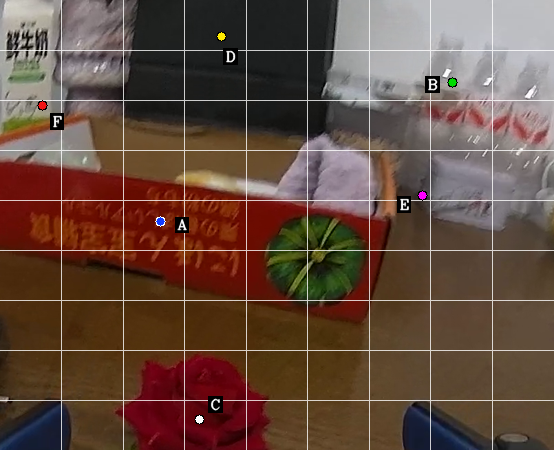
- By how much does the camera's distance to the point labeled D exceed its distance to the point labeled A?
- Roughly 29.4 centimeters farther from the camera.
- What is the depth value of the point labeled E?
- Roughly 62.3 centimeters.
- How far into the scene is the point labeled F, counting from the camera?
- The point labeled F sits about 64.6 centimeters away.
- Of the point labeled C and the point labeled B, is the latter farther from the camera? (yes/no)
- Yes
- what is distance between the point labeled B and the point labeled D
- Around 31.2 centimeters, point to point.
